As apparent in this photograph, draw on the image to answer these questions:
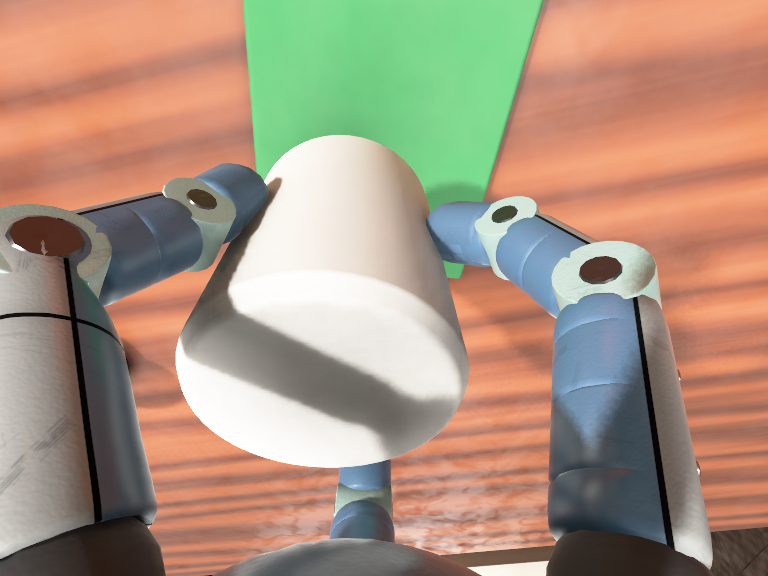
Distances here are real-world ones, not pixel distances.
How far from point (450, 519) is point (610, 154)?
0.48 meters

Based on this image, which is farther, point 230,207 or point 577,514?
point 230,207

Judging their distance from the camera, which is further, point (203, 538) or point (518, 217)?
point (203, 538)

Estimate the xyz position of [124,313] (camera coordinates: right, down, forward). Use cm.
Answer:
(-18.9, 1.9, 29.7)

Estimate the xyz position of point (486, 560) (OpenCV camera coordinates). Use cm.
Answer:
(63.2, 168.1, 252.0)

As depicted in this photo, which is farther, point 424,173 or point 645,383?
point 424,173

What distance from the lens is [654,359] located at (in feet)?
0.20

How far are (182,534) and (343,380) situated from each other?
0.61 m

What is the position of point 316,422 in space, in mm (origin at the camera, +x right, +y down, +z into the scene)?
(-17, 34, 105)

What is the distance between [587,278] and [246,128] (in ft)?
0.64

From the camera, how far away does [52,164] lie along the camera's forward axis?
227mm

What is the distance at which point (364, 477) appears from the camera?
13.2cm

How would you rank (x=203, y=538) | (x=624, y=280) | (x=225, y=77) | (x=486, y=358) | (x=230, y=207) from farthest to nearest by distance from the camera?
1. (x=203, y=538)
2. (x=486, y=358)
3. (x=225, y=77)
4. (x=230, y=207)
5. (x=624, y=280)

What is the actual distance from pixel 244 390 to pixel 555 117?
0.668 ft

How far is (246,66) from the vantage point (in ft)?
0.65

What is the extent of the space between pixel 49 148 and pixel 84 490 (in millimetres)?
249

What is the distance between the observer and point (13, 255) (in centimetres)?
6.0

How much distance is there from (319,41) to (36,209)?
155 mm

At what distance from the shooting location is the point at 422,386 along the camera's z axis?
0.10 metres

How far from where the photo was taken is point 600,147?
0.22 meters

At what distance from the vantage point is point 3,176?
23.1 cm

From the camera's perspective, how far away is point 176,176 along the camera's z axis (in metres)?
0.23

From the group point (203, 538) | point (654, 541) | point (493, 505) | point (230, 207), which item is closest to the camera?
point (654, 541)
